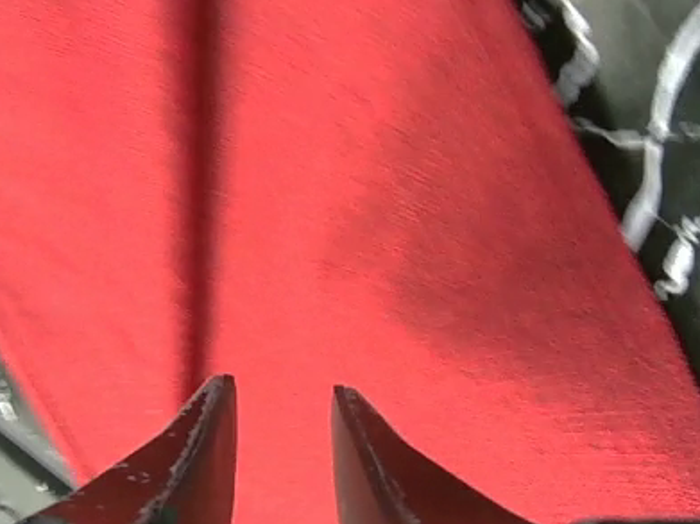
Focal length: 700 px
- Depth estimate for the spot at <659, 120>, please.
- Around 12.3 cm.
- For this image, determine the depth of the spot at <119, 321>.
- 22.8 cm.
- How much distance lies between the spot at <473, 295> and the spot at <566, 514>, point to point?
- I'd say 6.1 cm.
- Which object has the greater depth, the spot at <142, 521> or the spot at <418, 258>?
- The spot at <418, 258> is more distant.
